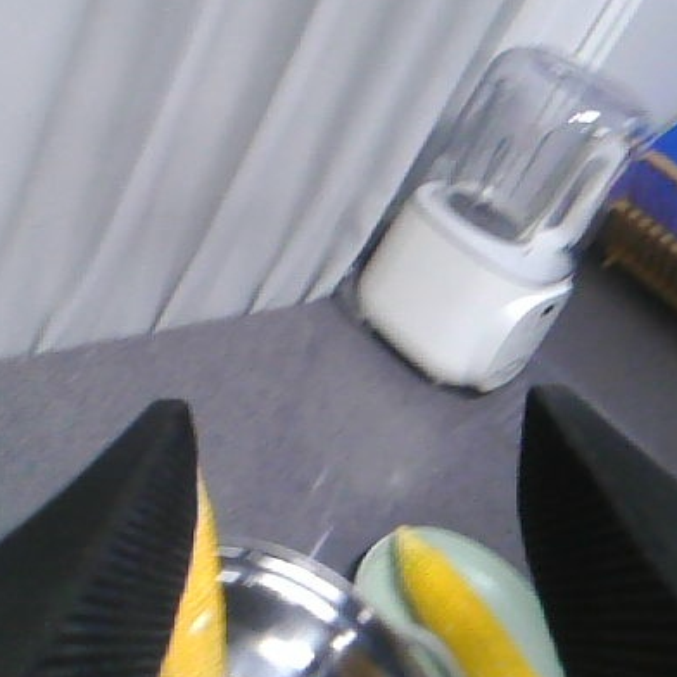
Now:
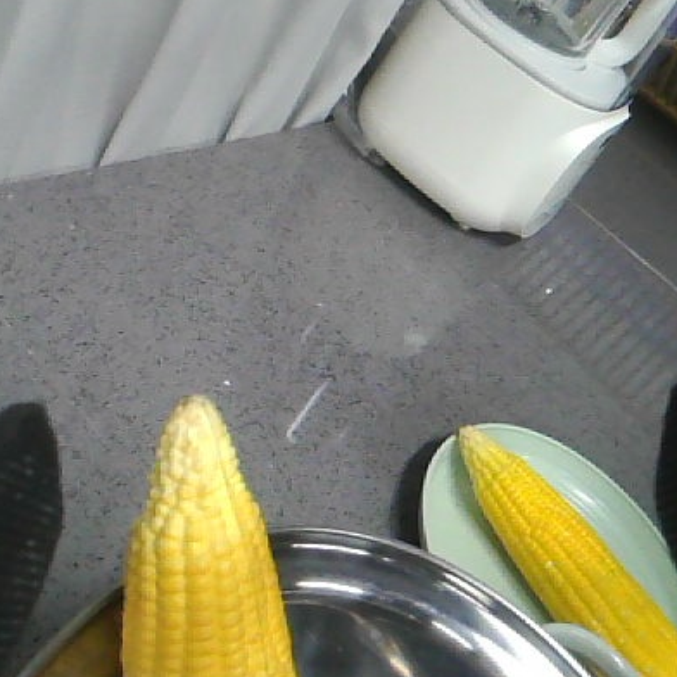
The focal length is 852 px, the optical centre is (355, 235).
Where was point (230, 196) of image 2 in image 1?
[247, 354]
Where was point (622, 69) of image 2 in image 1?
[562, 252]
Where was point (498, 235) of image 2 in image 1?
[463, 390]
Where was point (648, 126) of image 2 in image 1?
[636, 299]
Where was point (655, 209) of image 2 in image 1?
[626, 370]
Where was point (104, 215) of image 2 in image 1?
[152, 367]
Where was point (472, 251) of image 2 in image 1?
[442, 402]
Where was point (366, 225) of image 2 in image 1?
[355, 378]
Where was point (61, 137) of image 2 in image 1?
[126, 312]
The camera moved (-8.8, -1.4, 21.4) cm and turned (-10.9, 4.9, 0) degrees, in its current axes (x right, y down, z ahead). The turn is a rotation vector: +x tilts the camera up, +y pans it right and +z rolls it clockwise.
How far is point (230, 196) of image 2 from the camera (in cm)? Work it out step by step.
In image 1: (247, 354)
Lens distortion: small
Without the rotation = (247, 354) rotated by (10.9, -4.9, 0) degrees = (173, 192)
Disparity in x = 173 - 230 = -57 px
Pixels from centre = 173 - 355 = -182 px
Depth = (focal length * move right - pixels from centre * move ahead) / disparity = (852 * (-8.8) - (-182) * 21.4) / (-57) = (-7497.6 - (-3894.8)) / (-57) = -3602.8 / (-57) = 63.2 cm
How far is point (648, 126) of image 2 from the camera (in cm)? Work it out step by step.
In image 1: (636, 299)
Lens distortion: small
Without the rotation = (636, 299) rotated by (10.9, -4.9, 0) degrees = (558, 137)
Disparity in x = 558 - 648 = -90 px
Pixels from centre = 558 - 355 = 203 px
Depth = (focal length * move right - pixels from centre * move ahead) / disparity = (852 * (-8.8) - 203 * 21.4) / (-90) = (-7497.6 - 4344.2) / (-90) = -11841.8 / (-90) = 131.6 cm
